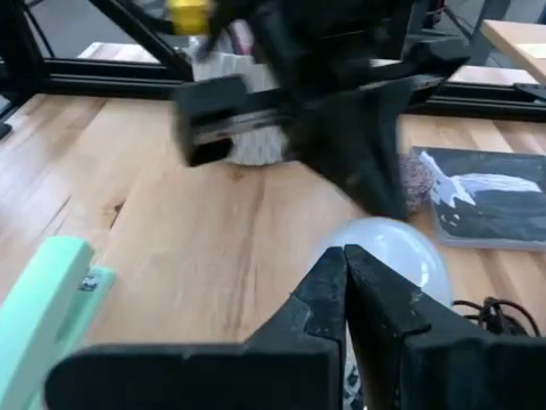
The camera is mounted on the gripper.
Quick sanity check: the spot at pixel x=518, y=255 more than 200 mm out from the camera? Yes
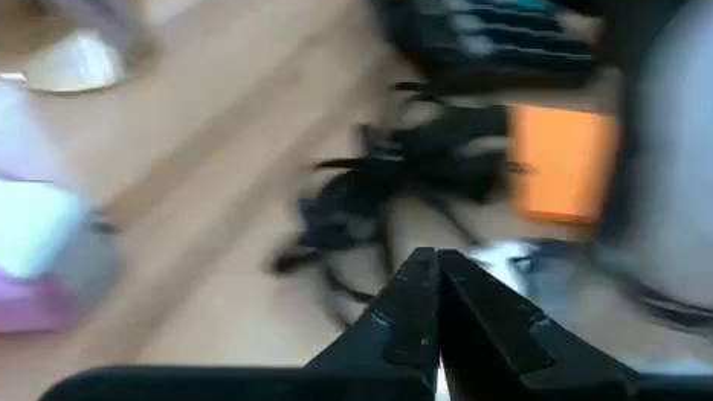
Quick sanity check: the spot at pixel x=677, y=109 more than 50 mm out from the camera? Yes
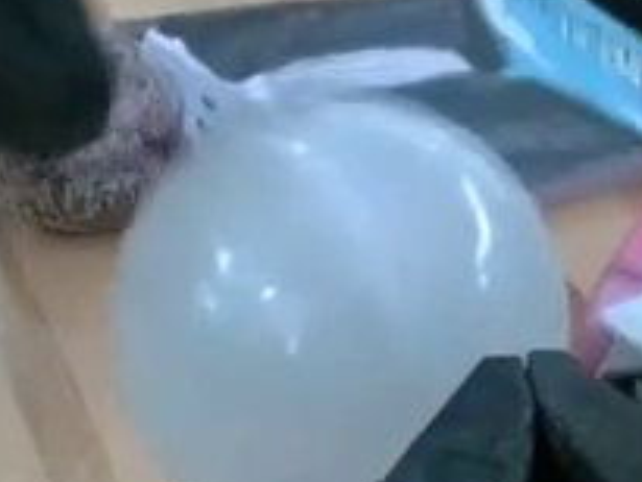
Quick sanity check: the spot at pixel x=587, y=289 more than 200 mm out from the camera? Yes
